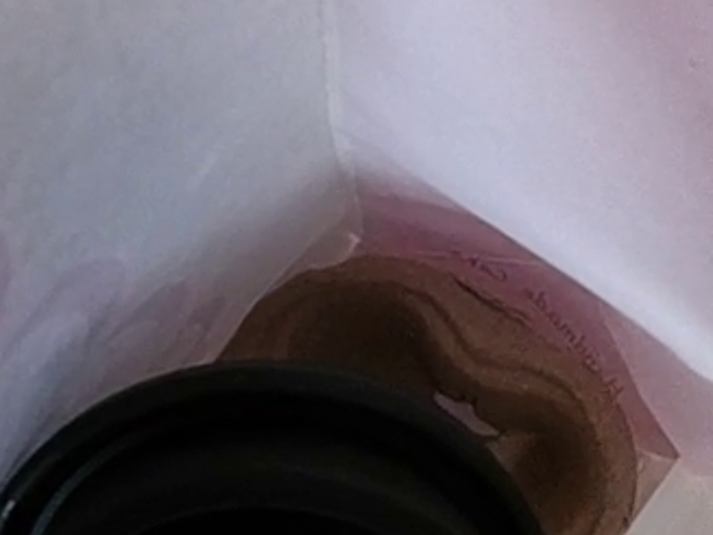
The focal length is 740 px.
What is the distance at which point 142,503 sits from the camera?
0.252 ft

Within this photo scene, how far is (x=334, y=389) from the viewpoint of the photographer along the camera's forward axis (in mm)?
88

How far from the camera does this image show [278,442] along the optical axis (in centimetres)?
8.3

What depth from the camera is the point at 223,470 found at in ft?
0.257

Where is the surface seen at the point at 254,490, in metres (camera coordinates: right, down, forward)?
(-0.011, 0.024, 0.077)

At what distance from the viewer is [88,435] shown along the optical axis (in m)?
0.086

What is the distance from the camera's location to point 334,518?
0.079m

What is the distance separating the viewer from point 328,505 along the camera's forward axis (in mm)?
78

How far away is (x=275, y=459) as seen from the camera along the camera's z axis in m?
0.080

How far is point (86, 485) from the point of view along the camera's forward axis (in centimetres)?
8.3
